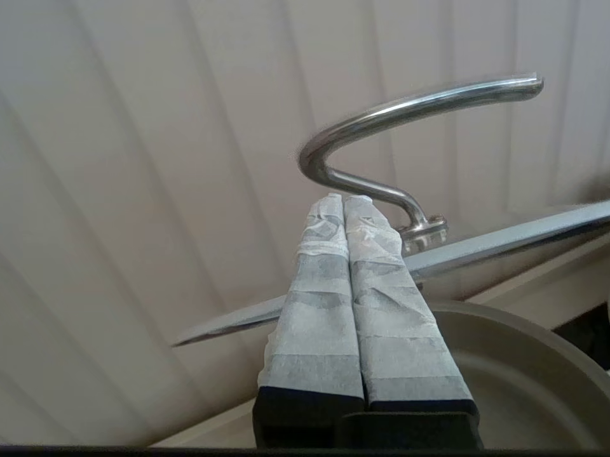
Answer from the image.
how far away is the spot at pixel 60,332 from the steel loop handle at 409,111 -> 389mm
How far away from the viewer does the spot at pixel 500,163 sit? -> 461mm
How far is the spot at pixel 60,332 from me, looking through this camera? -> 392mm
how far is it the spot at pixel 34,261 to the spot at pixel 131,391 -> 202mm
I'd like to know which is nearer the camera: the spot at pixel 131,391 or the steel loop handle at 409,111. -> the steel loop handle at 409,111
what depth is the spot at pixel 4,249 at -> 332mm
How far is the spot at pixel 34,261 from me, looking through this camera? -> 345mm
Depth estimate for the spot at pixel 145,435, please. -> 512mm
